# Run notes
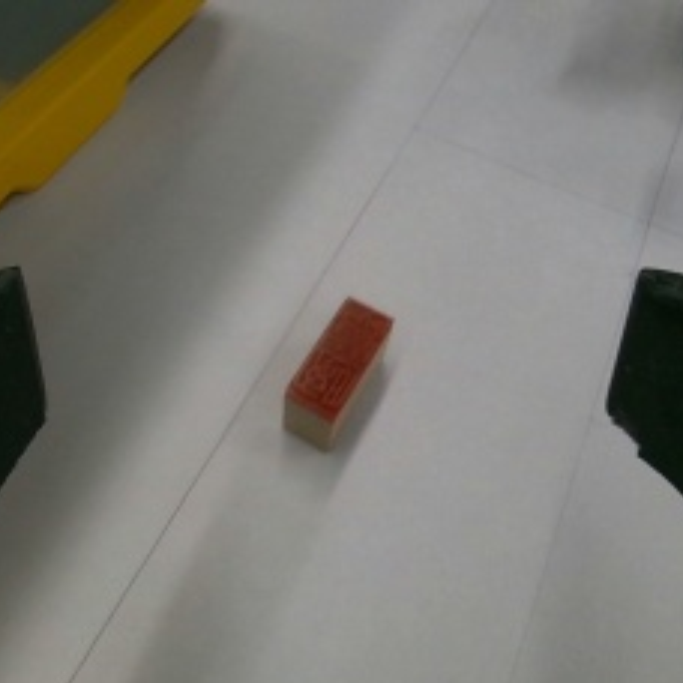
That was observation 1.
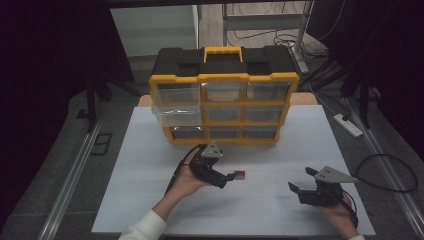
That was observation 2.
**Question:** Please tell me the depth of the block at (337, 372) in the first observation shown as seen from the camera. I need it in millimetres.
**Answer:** 170 millimetres

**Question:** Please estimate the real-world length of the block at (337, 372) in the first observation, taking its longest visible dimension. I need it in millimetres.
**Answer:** 41 millimetres

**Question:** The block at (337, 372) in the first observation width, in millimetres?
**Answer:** 16 millimetres

